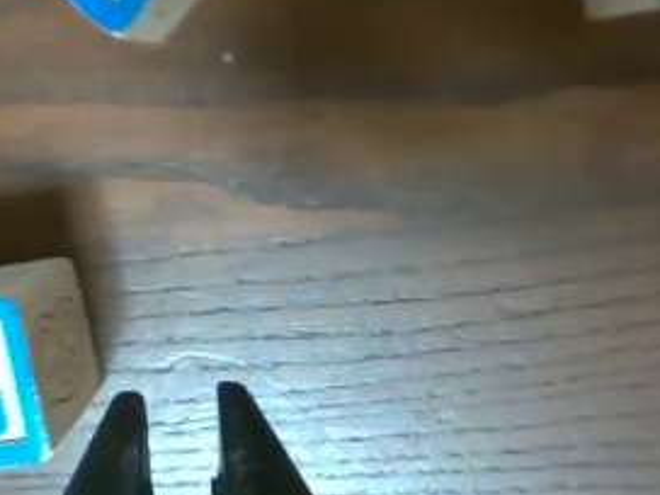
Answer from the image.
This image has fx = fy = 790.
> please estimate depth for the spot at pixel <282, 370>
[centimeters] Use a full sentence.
The spot at pixel <282, 370> is at a depth of 16 cm.
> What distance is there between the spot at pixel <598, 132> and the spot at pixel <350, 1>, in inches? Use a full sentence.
distance from the spot at pixel <598, 132> to the spot at pixel <350, 1> is roughly 2 in
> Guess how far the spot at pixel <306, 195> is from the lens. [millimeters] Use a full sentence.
In camera coordinates, the spot at pixel <306, 195> has a depth of 152 mm.
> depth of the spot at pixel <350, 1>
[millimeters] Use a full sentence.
Seen from the camera, the spot at pixel <350, 1> lies at a depth of 144 mm.
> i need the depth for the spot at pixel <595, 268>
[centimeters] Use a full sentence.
The distance from the camera to the spot at pixel <595, 268> is 15 cm.
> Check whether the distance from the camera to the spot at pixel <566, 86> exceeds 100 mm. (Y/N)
Y.
